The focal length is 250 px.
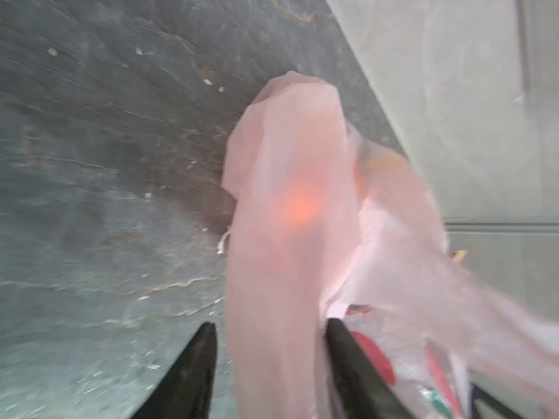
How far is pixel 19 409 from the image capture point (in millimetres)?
139

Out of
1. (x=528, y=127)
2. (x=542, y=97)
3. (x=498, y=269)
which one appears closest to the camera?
(x=542, y=97)

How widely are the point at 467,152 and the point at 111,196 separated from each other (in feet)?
2.334

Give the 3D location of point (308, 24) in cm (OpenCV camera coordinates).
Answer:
(4.0, -24.1, 33.8)

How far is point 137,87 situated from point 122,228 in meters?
0.099

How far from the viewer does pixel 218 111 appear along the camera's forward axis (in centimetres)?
23.3

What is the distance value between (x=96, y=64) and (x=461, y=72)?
0.547 m

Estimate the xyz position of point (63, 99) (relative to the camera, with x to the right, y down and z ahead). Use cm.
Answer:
(-13.7, -6.5, 15.2)

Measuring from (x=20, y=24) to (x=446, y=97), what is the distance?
60.8 centimetres

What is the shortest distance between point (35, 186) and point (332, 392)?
18.3 cm

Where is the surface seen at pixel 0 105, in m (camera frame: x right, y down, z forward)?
(-0.156, -0.054, 0.133)

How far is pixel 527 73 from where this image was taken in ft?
1.383

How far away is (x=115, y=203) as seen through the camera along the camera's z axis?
0.172m

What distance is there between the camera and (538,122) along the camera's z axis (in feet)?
1.605

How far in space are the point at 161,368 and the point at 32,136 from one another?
16.9cm

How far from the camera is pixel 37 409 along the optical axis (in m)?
0.144

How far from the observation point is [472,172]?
65.3 cm

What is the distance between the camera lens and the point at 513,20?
0.365 metres

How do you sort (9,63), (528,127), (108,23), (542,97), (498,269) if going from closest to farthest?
(9,63)
(108,23)
(542,97)
(528,127)
(498,269)

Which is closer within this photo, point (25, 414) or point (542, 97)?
point (25, 414)

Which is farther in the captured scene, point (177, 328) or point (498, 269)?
point (498, 269)

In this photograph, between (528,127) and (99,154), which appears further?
(528,127)

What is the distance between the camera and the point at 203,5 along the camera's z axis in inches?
8.82
